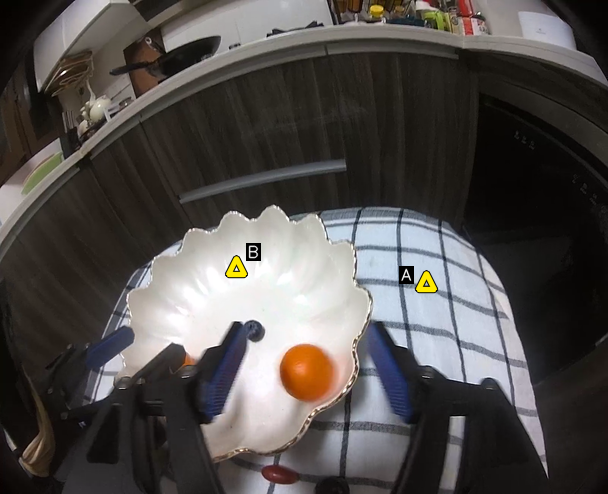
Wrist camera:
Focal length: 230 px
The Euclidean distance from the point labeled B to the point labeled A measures 23.8 cm.
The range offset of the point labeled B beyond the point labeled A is 6.3 cm.
